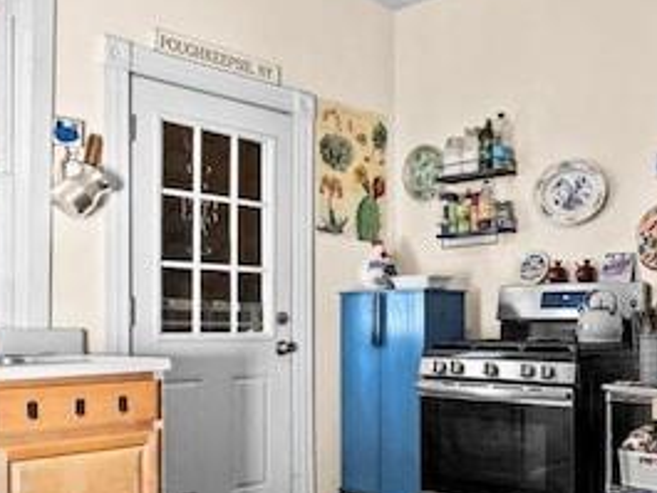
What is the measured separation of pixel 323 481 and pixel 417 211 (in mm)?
1503

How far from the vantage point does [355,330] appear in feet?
13.6

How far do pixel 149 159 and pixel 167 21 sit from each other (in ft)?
1.94

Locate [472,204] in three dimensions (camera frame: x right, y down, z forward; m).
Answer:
(0.73, -0.21, 4.12)

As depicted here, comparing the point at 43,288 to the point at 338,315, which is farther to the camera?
the point at 338,315

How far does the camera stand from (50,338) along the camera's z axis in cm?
327

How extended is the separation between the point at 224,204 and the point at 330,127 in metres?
0.73

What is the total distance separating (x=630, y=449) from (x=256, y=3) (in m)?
2.66

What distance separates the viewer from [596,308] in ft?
10.6

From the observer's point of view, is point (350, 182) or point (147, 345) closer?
point (147, 345)

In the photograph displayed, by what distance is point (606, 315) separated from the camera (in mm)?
3196

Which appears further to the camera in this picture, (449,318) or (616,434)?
(449,318)

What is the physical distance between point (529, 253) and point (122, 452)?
2.07m

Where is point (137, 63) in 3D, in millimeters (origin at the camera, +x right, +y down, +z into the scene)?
(-742, -725, 3655)

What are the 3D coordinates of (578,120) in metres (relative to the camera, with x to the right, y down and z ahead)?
(1.16, -0.58, 3.74)

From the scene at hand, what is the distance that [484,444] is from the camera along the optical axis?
320 cm

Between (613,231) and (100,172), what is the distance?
2.14m

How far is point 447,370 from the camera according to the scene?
3389 mm

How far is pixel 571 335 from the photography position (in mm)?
3562

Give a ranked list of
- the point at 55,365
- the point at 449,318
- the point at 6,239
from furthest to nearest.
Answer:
the point at 449,318 > the point at 6,239 > the point at 55,365

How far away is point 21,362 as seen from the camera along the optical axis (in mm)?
2755

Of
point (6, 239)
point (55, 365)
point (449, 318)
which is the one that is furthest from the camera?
point (449, 318)

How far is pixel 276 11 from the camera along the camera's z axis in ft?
13.7
